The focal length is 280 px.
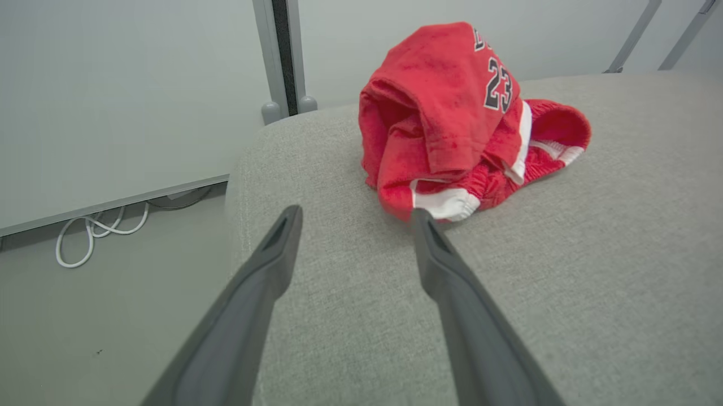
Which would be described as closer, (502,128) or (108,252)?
(502,128)

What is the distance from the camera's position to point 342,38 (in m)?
0.545

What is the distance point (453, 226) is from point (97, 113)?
61.9cm

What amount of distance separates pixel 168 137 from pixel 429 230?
62.8 cm

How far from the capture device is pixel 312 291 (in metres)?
0.178

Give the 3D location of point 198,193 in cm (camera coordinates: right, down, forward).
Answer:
(-41.8, -1.9, 71.1)

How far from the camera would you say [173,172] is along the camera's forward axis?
603mm

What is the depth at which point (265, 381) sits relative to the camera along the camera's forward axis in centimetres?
15.5

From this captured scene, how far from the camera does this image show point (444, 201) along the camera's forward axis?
171 millimetres

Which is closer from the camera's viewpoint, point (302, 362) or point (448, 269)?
point (448, 269)

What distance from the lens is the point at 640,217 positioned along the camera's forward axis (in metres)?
0.212

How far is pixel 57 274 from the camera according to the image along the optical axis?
0.547 m

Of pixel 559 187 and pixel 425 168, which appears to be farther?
pixel 559 187

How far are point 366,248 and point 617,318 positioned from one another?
15.9 centimetres

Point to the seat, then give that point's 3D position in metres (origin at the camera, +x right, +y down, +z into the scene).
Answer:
[565,293], at (0.129, 0.058, 0.167)

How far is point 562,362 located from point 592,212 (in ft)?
0.427

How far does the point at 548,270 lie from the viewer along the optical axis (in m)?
0.178

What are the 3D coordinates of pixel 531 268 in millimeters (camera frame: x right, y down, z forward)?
(113, 44, 179)
